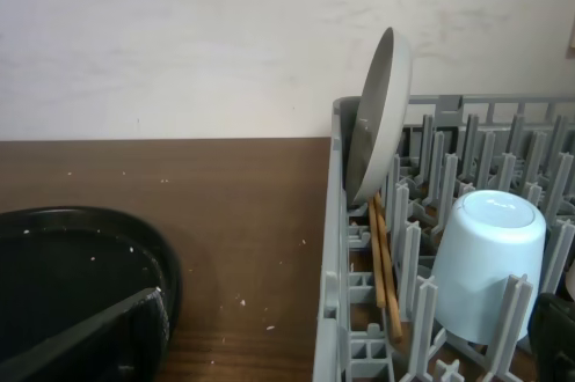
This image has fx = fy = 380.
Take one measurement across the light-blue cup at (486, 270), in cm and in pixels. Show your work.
True size ~ 10.1 cm
Edges: (469, 341), (506, 193)
Size in the image = sqrt((506 - 469)**2 + (341 - 193)**2) = 153 px
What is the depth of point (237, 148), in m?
0.599
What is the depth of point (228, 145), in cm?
61.3
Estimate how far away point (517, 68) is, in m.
0.573
